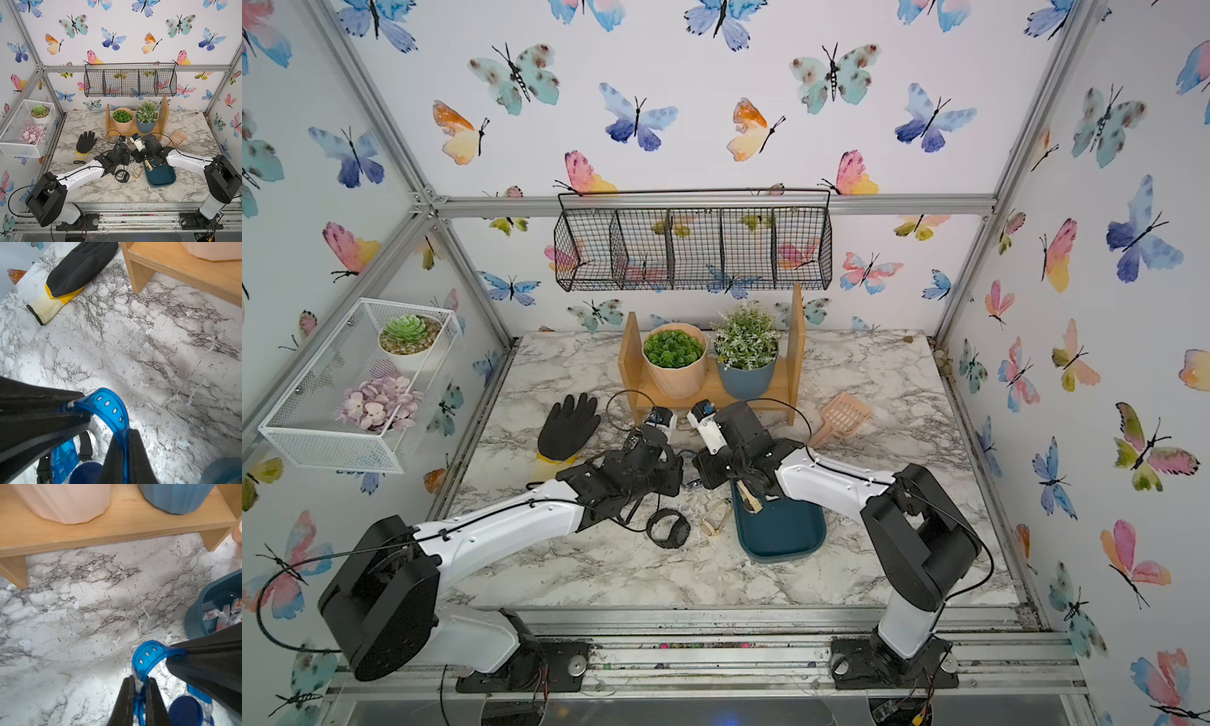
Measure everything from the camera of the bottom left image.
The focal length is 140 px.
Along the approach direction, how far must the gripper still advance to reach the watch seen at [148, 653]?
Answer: 0.9 centimetres
